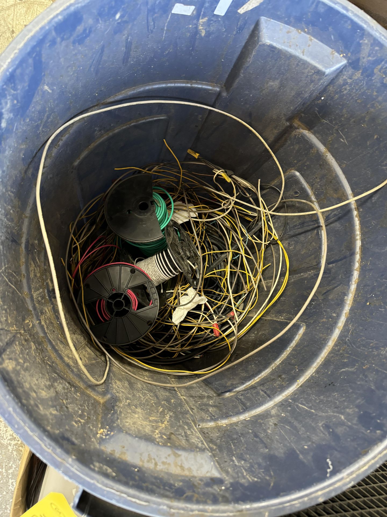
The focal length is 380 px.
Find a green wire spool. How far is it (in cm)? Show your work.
Position in the image: (161, 222)
Endpoints: (148, 256), (166, 191)
Size in the image = √((166 - 148)² + (256 - 191)²) = 67 px
Real size ≈ 11.6 cm
Distance from the camera = focal length × real size / size in the image = 380 × 11.6 / 67 = 65.8 cm
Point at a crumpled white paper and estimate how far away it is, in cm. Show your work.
Position in the image: (188, 306)
Endpoints: (173, 321), (197, 293)
Size in the image = √((197 - 173)² + (321 - 293)²) = 37 px
Real size ≈ 6.5 cm
Distance from the camera = focal length × real size / size in the image = 380 × 6.5 / 37 = 66.8 cm
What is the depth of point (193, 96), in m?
0.542
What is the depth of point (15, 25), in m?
0.685
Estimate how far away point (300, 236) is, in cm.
62.7
